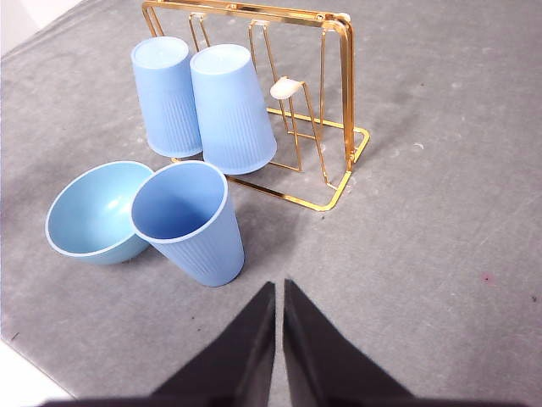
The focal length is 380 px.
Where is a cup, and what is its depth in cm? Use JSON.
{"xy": [190, 222], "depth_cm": 37.3}
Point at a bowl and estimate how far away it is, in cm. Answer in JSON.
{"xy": [96, 213], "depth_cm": 43.4}
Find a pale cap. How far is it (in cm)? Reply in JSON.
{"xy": [284, 87], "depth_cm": 31.1}
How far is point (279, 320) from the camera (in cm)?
34.2
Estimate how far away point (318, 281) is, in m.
0.36
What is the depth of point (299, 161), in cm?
43.4
